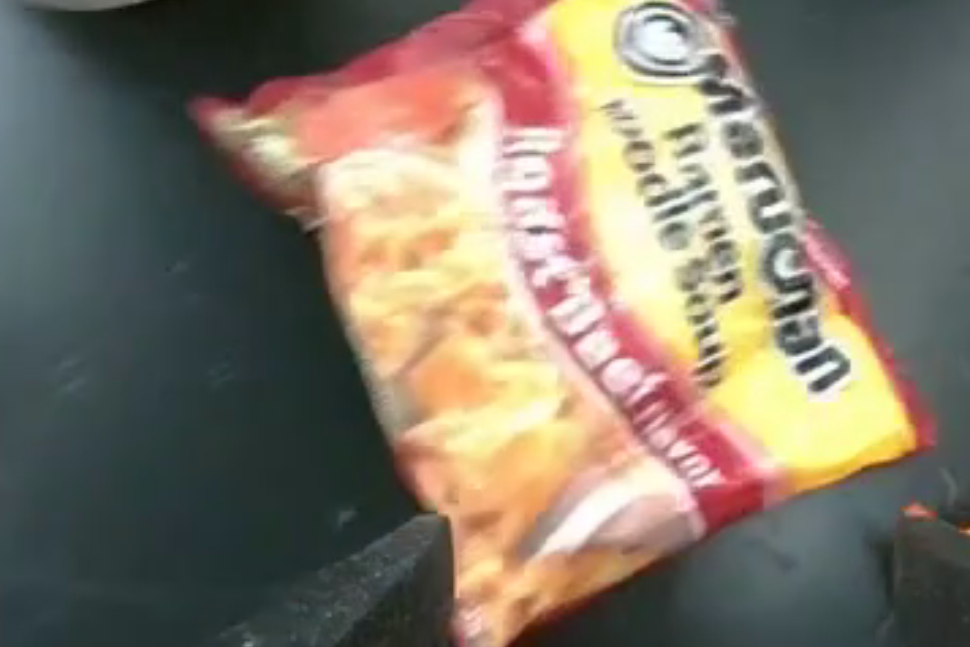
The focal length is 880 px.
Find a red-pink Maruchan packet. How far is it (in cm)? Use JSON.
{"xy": [566, 311], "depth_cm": 17.1}
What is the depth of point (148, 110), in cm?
22.1
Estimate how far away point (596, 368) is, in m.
0.173
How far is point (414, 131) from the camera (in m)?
0.175
